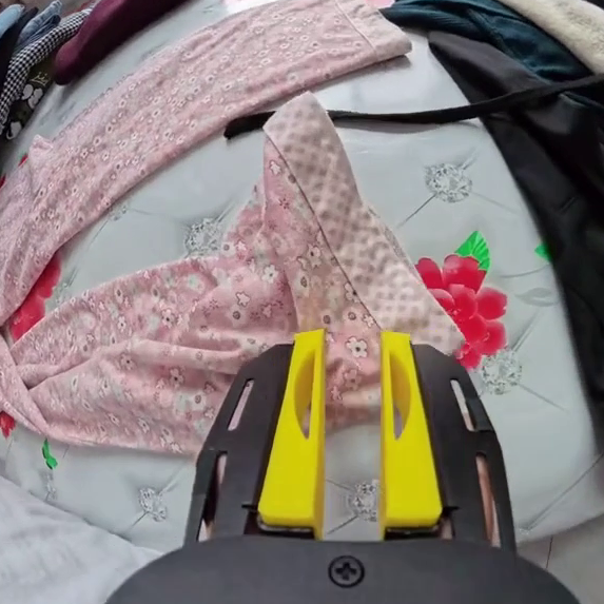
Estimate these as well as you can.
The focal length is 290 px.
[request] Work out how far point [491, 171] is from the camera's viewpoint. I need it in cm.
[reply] Close to 18.5 cm.
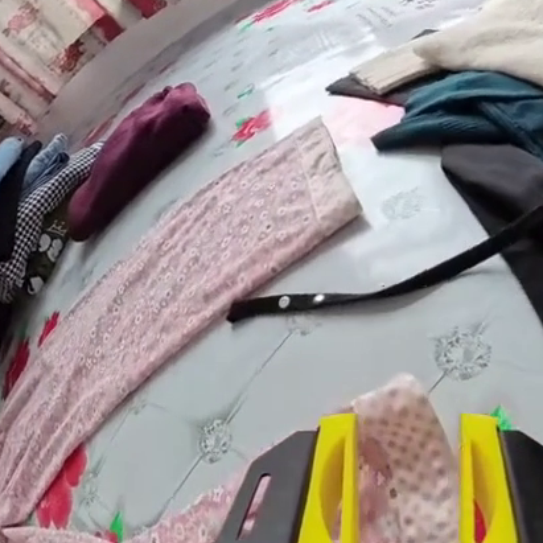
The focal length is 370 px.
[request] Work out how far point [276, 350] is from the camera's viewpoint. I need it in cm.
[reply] Close to 27.7 cm.
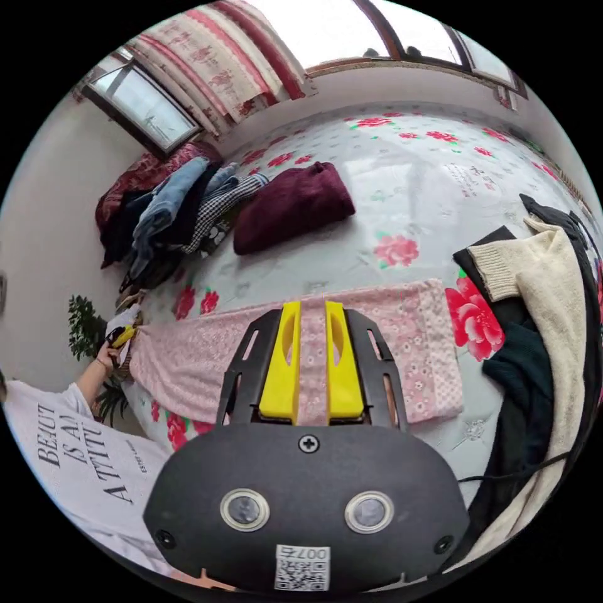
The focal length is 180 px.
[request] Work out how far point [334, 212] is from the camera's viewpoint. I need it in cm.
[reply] Close to 33.4 cm.
